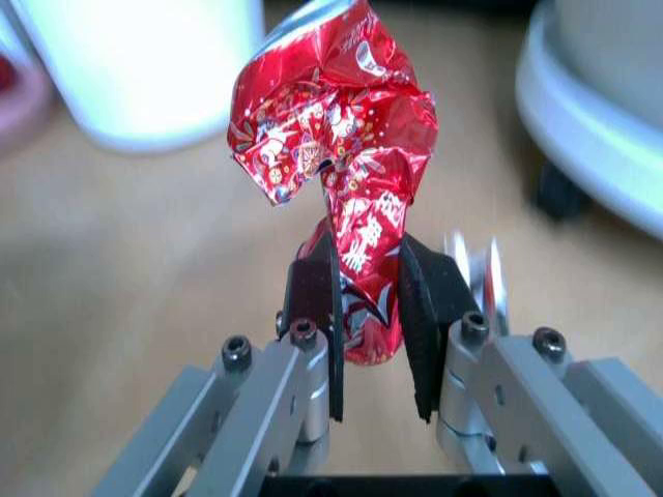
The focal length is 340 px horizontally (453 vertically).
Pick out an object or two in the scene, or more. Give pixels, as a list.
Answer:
- crushed red can (332, 123)

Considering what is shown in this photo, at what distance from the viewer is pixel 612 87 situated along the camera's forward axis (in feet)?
0.991

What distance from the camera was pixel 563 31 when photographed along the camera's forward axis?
1.123 feet
